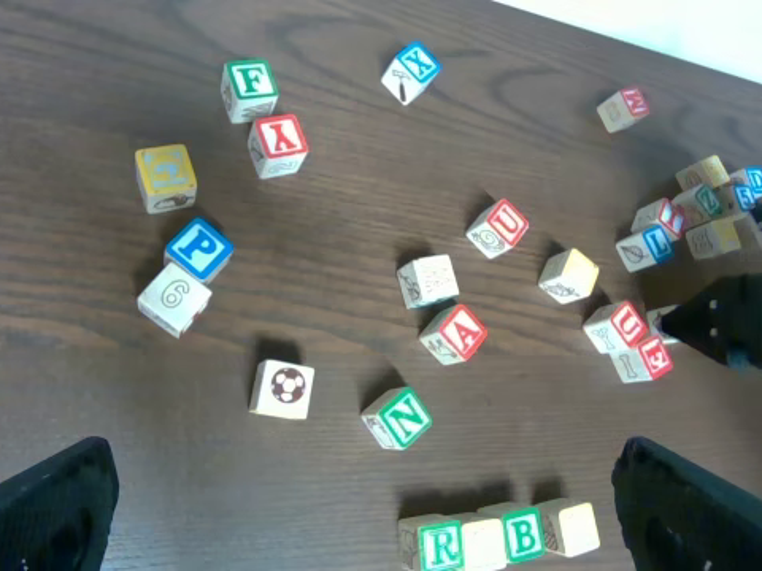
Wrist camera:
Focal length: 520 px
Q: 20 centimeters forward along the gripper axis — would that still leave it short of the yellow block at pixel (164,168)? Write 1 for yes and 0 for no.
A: 1
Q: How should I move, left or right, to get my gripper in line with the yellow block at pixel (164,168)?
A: Left.
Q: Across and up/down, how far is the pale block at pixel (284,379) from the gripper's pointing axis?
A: 4.5 centimeters to the left and 11.1 centimeters down.
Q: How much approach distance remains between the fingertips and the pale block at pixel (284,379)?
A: 17.8 centimeters.
